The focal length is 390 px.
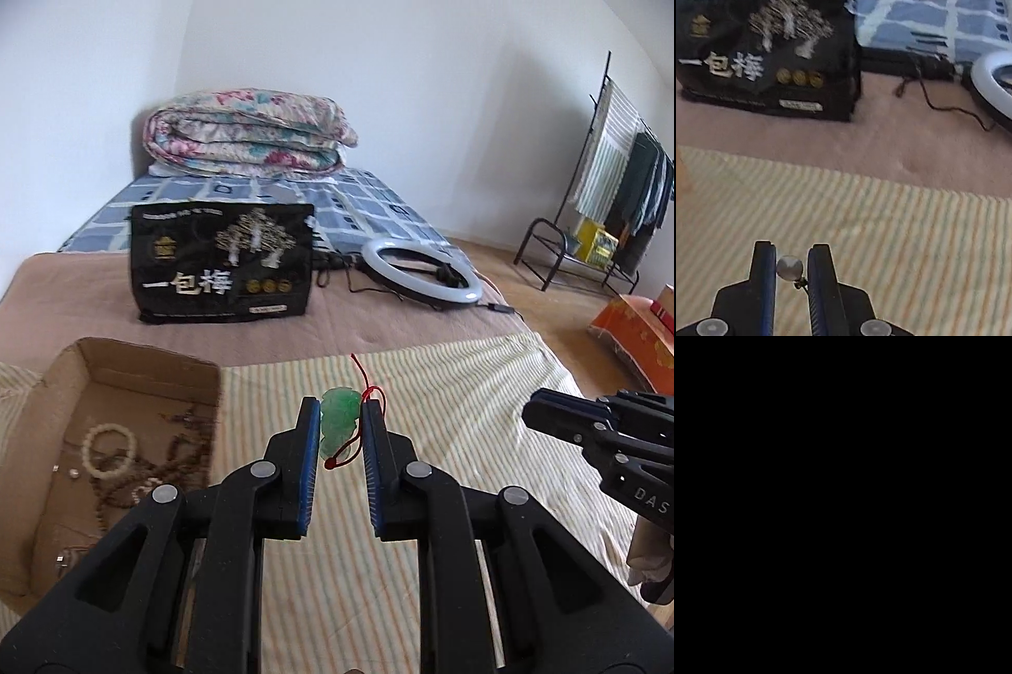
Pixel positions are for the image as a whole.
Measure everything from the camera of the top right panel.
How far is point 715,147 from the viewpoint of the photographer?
0.411 meters

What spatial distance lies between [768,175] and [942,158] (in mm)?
180

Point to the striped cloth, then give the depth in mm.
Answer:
(973, 282), 291 mm

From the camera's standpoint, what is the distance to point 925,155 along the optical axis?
16.19 inches

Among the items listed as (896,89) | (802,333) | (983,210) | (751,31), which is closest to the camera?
(802,333)

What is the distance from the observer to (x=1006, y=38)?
0.690 metres

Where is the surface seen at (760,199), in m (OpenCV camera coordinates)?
(-0.076, 0.029, 0.353)

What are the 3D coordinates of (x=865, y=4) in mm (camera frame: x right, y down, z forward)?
(53, -337, 769)

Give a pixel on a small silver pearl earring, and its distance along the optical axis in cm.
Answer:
(789,267), 12.7 cm

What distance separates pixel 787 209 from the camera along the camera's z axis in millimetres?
346

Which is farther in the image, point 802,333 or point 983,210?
point 983,210

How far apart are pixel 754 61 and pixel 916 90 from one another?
0.691 feet

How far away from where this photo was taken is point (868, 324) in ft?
0.255

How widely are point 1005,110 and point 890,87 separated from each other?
158 millimetres

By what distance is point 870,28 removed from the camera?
2.248ft

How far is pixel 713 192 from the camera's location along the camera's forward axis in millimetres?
357

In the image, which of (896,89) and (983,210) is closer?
(983,210)

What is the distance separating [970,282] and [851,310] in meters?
0.236

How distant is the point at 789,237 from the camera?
324 millimetres
